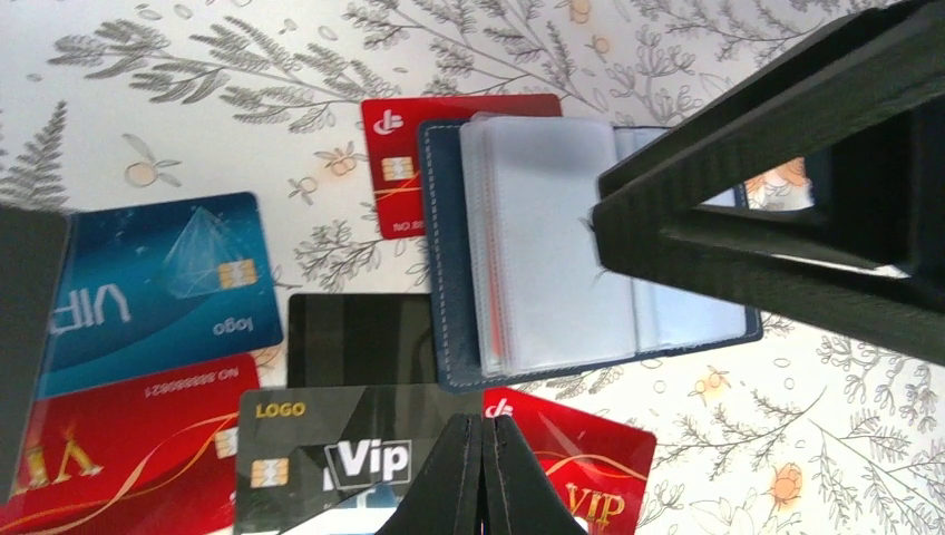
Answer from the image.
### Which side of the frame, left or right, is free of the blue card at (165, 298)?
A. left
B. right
B

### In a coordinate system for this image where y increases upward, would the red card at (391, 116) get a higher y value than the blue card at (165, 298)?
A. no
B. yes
B

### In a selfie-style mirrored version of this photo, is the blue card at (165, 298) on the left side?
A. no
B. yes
A

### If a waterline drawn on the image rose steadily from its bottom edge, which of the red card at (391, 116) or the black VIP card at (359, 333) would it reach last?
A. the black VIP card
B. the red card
B

